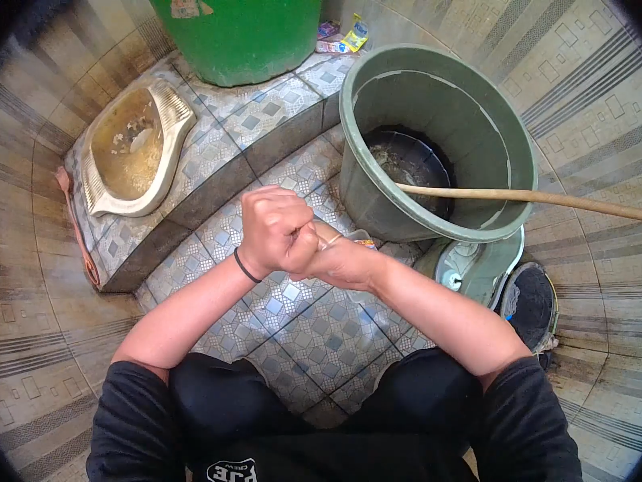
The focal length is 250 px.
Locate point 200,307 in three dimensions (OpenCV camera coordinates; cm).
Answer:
(-13.9, 7.5, 25.4)

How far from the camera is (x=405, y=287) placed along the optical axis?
0.939 ft

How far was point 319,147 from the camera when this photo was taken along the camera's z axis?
2.395 ft

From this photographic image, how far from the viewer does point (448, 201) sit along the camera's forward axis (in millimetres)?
641

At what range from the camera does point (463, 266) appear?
0.68 m

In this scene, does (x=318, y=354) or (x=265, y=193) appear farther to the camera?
(x=318, y=354)

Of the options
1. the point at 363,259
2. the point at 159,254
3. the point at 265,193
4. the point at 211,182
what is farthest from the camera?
the point at 159,254

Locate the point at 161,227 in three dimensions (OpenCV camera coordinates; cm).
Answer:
(-40.7, -3.7, 53.5)

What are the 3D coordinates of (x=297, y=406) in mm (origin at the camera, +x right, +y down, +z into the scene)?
(-72, 498, 621)

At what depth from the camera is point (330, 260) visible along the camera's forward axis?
27.5 centimetres

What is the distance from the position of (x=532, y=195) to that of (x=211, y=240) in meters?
0.80

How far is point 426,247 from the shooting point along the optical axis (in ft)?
2.32

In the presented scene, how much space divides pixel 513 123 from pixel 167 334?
2.359 ft

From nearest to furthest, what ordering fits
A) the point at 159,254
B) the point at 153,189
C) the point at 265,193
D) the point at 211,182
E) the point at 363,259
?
the point at 265,193, the point at 363,259, the point at 153,189, the point at 211,182, the point at 159,254

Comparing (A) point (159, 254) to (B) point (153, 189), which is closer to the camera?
(B) point (153, 189)

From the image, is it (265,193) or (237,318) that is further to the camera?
(237,318)

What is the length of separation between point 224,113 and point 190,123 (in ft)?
0.31

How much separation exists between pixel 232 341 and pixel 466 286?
720mm

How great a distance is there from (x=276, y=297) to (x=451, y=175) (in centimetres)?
62.4

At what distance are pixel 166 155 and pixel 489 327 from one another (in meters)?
0.70

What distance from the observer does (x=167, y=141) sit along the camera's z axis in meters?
0.49

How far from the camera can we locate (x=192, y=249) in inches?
26.62

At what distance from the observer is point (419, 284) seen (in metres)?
0.28
